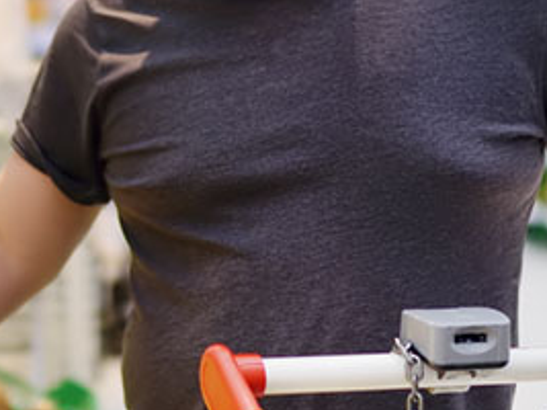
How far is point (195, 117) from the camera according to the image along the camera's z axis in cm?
167

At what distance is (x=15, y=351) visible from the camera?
483 cm

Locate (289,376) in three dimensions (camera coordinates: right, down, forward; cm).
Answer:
(1, 14, 120)

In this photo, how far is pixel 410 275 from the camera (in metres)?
1.64

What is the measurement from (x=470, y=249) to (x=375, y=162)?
5.8 inches

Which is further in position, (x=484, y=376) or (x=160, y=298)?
(x=160, y=298)

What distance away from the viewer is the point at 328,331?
1.63 meters

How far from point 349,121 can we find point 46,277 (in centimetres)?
49

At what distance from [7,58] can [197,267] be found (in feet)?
11.6

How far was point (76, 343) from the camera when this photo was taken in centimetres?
493

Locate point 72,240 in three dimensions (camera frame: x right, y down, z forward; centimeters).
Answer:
(-26, 5, 190)

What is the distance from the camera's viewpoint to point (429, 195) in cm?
164

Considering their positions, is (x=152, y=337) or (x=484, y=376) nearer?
(x=484, y=376)

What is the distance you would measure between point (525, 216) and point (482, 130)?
0.52 feet

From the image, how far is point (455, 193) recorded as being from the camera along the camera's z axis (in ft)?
5.39

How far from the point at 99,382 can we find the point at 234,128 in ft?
15.0

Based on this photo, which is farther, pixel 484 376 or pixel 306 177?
pixel 306 177

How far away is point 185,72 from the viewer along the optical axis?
5.55 ft

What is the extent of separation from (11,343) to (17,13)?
3.88 feet

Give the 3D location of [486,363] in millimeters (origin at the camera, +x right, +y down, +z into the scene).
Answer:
(167, 124, 1187)

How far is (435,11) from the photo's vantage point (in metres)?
1.68
